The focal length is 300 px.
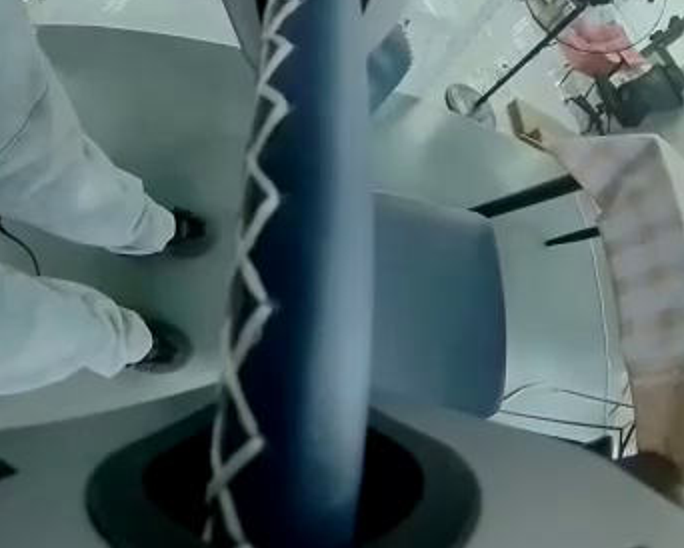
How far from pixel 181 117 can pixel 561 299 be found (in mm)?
1888

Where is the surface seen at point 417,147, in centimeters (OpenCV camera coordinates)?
(33.8, -54.6, 123.6)

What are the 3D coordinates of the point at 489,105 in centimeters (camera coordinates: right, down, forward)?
(109.9, -118.4, 189.8)

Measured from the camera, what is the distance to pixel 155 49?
0.84m

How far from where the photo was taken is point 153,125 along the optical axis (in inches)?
31.60

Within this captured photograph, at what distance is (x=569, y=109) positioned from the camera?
2524 mm

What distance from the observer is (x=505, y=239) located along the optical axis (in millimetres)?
1323

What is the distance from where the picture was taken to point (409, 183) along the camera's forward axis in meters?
1.19

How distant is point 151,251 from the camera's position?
2.109 feet

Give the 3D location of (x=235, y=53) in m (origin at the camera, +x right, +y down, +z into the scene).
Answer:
(-0.411, -0.883, 0.961)

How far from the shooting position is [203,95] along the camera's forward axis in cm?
88.4

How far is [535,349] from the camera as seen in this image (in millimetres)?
1299

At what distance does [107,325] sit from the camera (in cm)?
49.8

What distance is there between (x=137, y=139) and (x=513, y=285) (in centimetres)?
160.5

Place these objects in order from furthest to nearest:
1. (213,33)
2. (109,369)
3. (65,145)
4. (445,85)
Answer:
(445,85), (213,33), (109,369), (65,145)

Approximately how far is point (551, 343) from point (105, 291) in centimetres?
181.4

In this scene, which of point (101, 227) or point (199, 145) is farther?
point (199, 145)

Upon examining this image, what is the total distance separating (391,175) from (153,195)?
873 mm

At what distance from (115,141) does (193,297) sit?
1.921ft

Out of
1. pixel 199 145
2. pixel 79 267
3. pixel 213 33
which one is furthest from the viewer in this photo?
pixel 213 33

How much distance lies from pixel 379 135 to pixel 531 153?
40.60 inches

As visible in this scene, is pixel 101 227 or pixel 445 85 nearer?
pixel 101 227

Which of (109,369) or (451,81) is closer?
(109,369)
